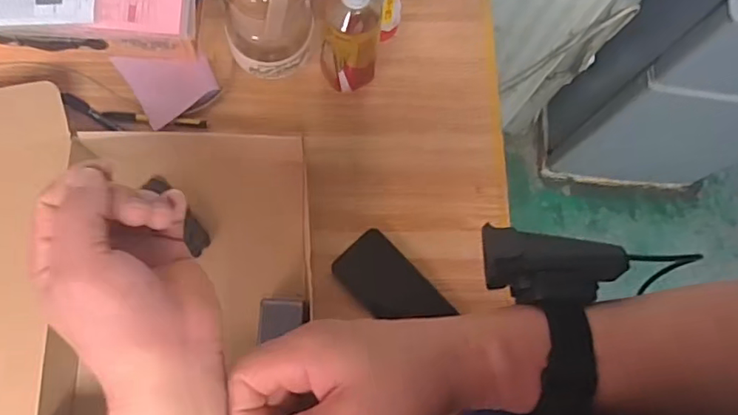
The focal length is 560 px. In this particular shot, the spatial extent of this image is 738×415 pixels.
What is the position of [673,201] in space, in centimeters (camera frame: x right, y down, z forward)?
(76.7, -1.8, 147.2)

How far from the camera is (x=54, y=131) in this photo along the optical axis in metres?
0.63

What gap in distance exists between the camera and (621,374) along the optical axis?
0.990 ft

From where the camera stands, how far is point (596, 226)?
147.0 centimetres

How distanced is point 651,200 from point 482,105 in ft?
3.04

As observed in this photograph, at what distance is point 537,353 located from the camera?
304 mm

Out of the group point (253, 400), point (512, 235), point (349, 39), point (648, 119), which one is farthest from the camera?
point (648, 119)

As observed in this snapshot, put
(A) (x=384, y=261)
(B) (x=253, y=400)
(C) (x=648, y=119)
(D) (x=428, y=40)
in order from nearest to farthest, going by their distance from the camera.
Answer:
(B) (x=253, y=400)
(D) (x=428, y=40)
(A) (x=384, y=261)
(C) (x=648, y=119)

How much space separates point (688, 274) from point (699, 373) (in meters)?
1.36

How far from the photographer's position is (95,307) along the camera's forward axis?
0.26 meters

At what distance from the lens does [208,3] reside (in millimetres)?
753

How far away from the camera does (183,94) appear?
710 millimetres

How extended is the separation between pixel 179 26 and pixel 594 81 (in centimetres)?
98.9

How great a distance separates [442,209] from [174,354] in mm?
477

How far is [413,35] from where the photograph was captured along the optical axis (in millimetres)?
757

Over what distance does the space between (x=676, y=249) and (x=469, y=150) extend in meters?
1.02

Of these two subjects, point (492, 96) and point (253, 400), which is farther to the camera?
point (492, 96)

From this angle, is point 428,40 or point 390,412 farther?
point 428,40

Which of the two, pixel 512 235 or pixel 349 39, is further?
pixel 349 39

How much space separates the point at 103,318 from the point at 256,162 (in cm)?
41.9

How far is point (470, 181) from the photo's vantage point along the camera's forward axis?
0.73 metres

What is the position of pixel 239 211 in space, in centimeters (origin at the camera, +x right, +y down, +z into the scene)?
(-16.2, 0.5, 68.5)

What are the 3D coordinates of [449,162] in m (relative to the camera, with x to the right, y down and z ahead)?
(0.103, -0.060, 0.734)
